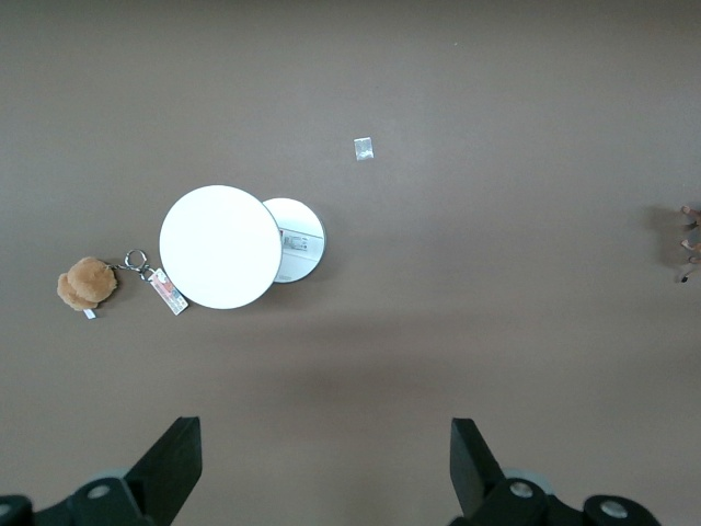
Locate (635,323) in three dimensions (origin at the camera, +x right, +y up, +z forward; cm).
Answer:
(42.4, -8.4, 63.3)

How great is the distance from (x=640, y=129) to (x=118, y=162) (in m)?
0.753

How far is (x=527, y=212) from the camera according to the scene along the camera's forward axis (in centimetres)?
61.6

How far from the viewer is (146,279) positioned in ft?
2.059

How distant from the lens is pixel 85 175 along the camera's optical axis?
61.3 cm

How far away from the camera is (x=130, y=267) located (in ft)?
2.052

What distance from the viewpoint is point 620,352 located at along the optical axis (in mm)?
638

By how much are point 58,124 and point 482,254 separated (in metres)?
0.642

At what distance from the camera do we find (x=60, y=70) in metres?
0.597

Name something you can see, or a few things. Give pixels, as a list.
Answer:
- lion statue [697, 247]

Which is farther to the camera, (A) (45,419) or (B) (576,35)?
(A) (45,419)

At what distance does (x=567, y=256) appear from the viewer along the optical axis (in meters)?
0.623

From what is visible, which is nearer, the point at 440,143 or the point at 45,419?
the point at 440,143

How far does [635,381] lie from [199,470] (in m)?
0.699

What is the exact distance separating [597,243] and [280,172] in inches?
18.70

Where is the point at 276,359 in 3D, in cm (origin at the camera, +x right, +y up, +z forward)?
(-11.7, -13.9, 64.1)

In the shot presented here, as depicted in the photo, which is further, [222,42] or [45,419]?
[45,419]

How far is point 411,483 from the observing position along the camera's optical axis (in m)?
0.662
